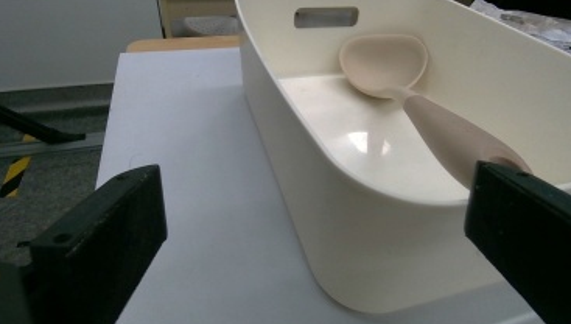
The depth of the spot at pixel column 269, row 267 is 19.4 cm.
In camera coordinates, the spot at pixel column 133, row 278 has a depth of 7.7 cm.
The distance of the beige long-handled spoon seen at column 417, row 103 from the spot at pixel column 218, row 125 is about 16.6 cm.
The direct distance between the spot at pixel column 570, row 45 and the spot at pixel column 472, row 92 works out to 29.8 cm.
The camera sees the beige long-handled spoon seen at column 417, row 103 at a depth of 20.2 cm.
